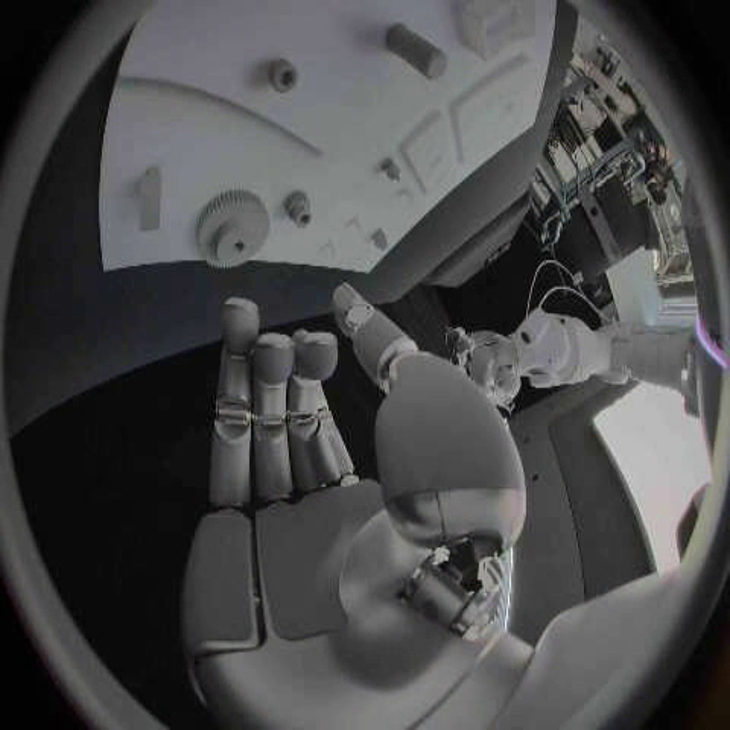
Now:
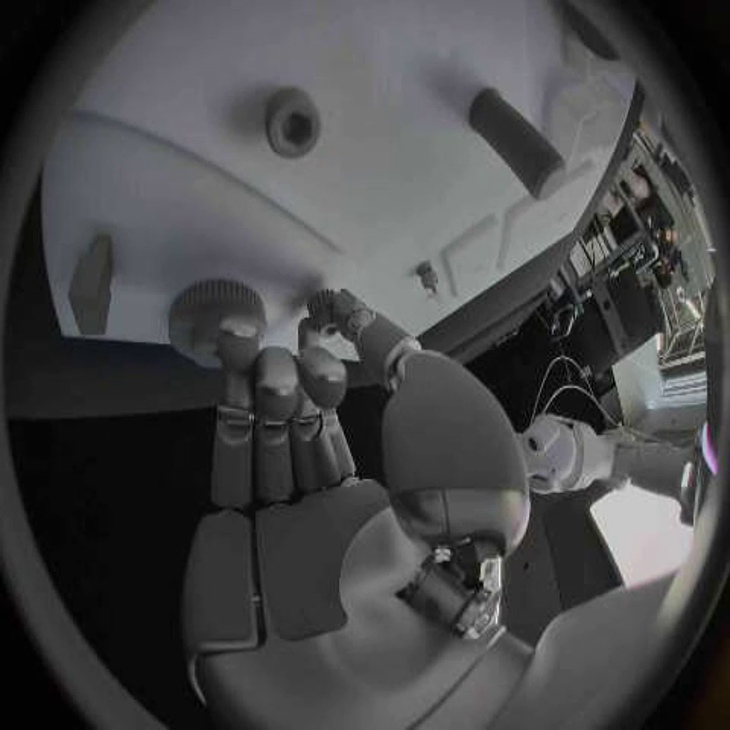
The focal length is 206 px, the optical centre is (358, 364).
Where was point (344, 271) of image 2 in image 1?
[325, 171]
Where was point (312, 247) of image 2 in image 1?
[299, 155]
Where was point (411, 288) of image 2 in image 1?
[379, 180]
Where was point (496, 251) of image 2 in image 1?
[451, 143]
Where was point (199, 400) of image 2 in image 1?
[216, 329]
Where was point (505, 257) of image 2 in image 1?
[463, 150]
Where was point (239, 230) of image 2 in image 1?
[250, 149]
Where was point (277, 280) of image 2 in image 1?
[276, 185]
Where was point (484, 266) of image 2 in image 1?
[444, 159]
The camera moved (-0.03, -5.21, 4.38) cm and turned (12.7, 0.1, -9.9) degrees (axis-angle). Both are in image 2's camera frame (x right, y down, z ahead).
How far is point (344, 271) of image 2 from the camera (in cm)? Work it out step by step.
In image 1: (325, 171)
Lens distortion: too large to triangulate
Estimated depth ≈ 12.9 cm
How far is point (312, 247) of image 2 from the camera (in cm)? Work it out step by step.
In image 1: (299, 155)
Lens distortion: too large to triangulate
Estimated depth ≈ 10.1 cm
